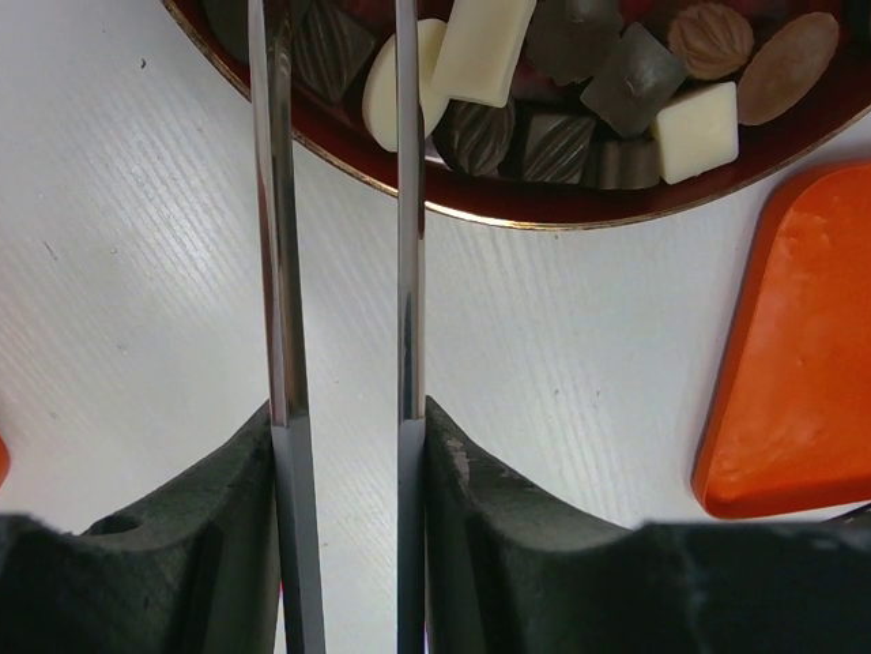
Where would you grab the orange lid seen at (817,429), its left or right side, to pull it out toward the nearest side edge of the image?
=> Right
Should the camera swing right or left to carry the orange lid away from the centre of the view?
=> Left
